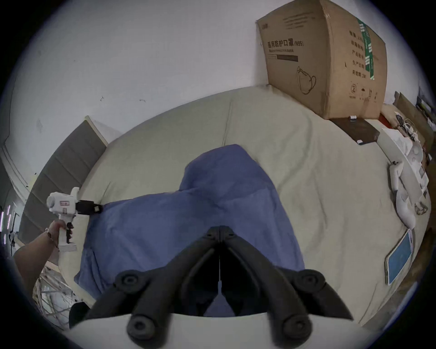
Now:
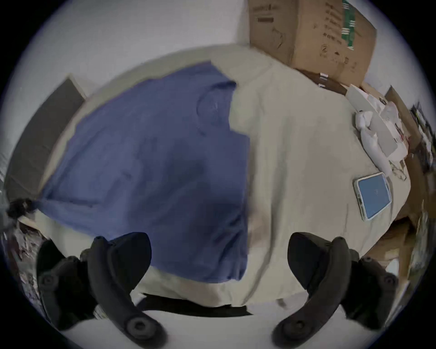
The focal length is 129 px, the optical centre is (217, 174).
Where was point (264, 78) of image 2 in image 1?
[313, 153]
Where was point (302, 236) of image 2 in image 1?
on the gripper
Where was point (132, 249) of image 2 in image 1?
on the gripper
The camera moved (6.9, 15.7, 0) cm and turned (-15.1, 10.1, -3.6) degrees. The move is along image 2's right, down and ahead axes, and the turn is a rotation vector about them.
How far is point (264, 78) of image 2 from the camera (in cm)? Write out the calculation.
In image 1: (313, 153)
Lens distortion: too large to triangulate
Depth ≈ 28.0 cm
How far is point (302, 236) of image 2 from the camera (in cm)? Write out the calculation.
In image 1: it moves with the camera, so can't triangulate
Depth ≈ 8.8 cm
